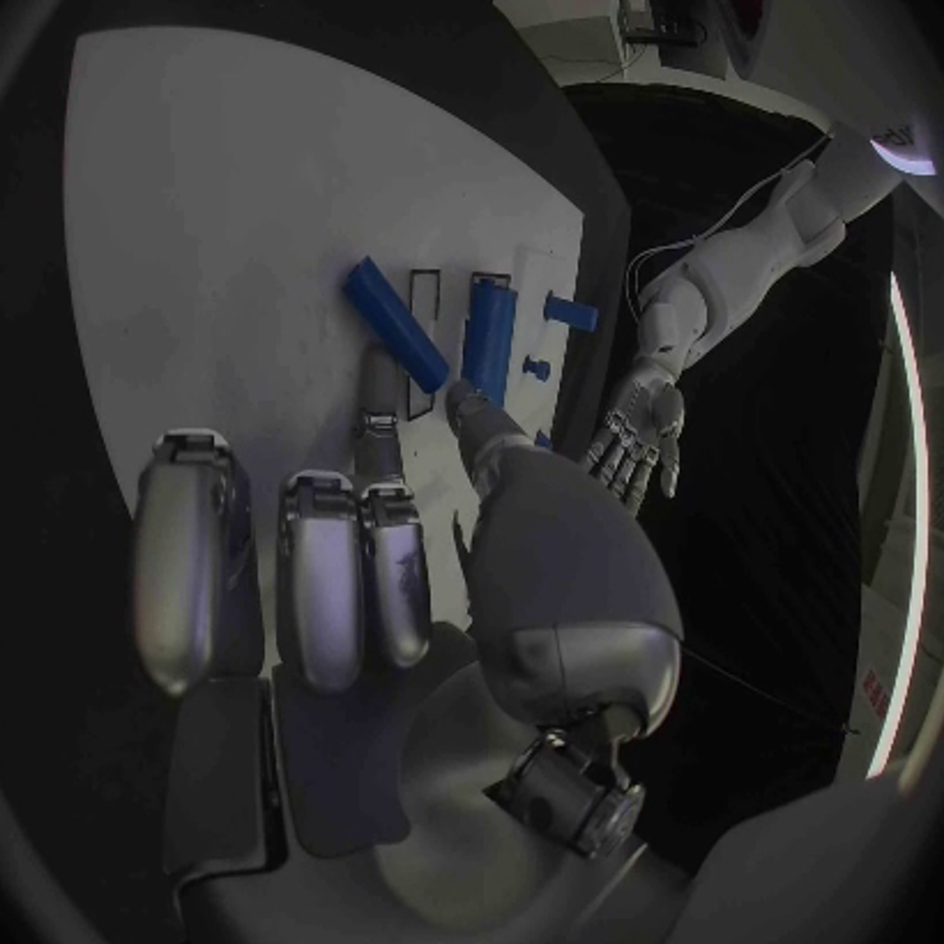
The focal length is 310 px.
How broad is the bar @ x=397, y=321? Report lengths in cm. I'd put it at 1.7 centimeters.
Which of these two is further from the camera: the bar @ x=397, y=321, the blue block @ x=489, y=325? It's the blue block.
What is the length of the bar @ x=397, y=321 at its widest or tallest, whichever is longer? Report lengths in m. I'd put the bar @ x=397, y=321 at 0.058 meters.
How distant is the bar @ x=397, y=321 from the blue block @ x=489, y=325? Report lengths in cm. Just about 5.7 centimeters.
